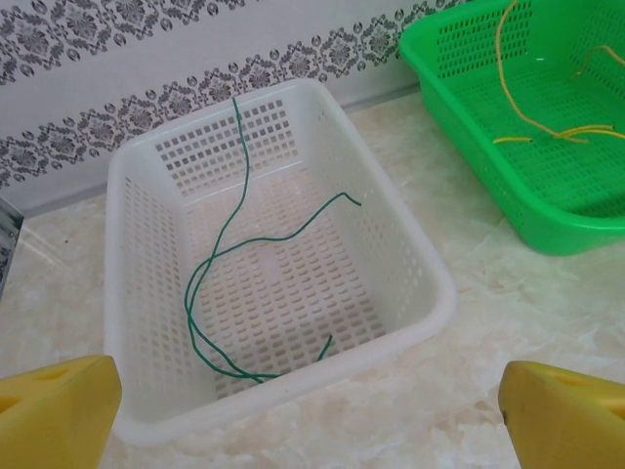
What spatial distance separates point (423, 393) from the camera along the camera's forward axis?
0.330 m

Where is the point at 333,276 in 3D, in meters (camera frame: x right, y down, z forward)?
(0.029, 0.040, 0.407)

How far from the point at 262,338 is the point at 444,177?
0.286m

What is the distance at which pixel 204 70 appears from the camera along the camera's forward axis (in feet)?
1.699

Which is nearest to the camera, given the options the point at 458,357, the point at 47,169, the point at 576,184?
the point at 458,357

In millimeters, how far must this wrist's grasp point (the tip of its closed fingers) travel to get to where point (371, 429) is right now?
266

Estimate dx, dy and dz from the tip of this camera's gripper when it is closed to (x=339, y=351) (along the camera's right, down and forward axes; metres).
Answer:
(0.030, 0.072, 0.266)

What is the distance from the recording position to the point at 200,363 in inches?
14.63

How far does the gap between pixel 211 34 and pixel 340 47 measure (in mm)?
177

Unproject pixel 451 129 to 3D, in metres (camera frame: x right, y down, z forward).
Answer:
(0.173, -0.129, 0.455)

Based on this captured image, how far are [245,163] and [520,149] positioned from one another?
34.0cm

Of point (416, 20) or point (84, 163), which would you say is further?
point (84, 163)

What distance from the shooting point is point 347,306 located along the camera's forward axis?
15.13 inches

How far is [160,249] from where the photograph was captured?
1.386 feet

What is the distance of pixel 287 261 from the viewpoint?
0.429 m

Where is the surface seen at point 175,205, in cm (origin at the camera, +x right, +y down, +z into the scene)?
(-17.0, -4.2, 50.0)

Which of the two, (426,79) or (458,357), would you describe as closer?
(458,357)

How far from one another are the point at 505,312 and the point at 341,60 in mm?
404

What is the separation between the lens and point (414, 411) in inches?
12.69

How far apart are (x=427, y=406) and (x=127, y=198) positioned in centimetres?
36.0

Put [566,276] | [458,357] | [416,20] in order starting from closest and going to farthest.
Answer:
[458,357], [566,276], [416,20]

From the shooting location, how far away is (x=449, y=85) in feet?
1.798

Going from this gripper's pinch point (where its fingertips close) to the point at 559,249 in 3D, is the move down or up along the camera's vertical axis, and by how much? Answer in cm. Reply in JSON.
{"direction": "up", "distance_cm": 2.3}

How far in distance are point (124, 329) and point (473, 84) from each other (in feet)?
1.773

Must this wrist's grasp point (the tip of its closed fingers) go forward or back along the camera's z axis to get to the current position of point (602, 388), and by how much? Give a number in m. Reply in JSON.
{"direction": "back", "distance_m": 0.019}

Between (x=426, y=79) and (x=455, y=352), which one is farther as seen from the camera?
(x=426, y=79)

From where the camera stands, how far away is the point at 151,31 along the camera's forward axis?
0.466 meters
